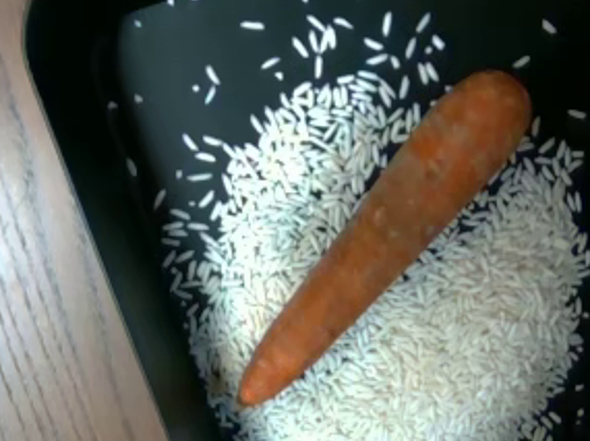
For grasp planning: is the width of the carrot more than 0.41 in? yes
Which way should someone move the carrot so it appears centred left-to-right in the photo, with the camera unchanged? left
